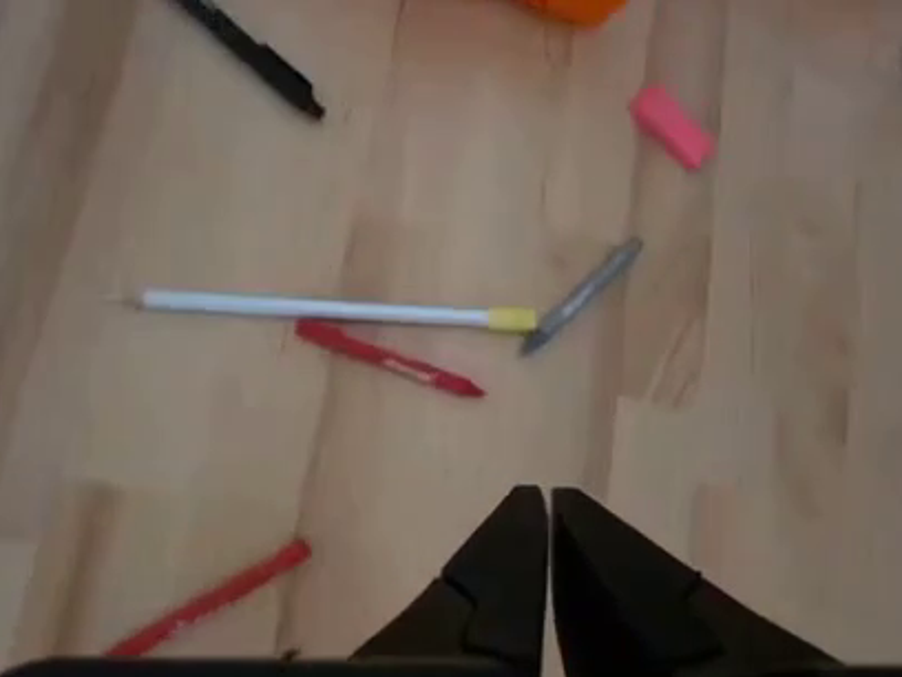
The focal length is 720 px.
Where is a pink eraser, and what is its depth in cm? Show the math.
Position in the image: (657, 111)
Edges: (639, 94), (705, 160)
Size in pixels = √((705 − 639)² + (160 − 94)²) = 93 px
True size ≈ 5.0 cm
Distance from the camera = focal length × true size / size in pixels = 720 × 5.0 / 93 = 38.7 cm
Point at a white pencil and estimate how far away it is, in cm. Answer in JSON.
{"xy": [505, 319], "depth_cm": 33.6}
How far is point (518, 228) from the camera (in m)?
0.353
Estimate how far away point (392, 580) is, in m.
0.306
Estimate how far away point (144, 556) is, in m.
0.280
